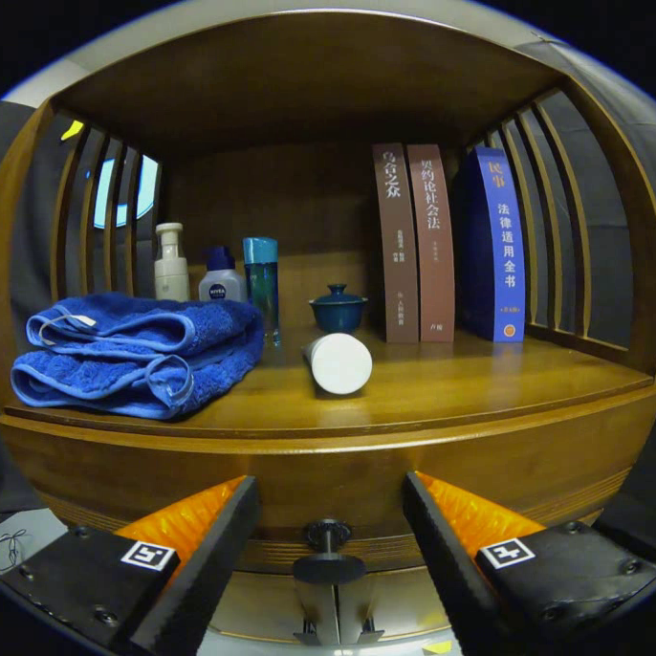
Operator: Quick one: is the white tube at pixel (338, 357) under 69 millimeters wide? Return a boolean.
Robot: True
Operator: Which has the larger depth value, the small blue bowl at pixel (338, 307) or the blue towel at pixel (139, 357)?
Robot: The small blue bowl.
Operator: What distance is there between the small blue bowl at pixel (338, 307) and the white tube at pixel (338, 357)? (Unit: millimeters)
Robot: Approx. 187 millimeters.
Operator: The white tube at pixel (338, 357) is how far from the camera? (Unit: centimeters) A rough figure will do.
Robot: Approx. 18 centimeters.
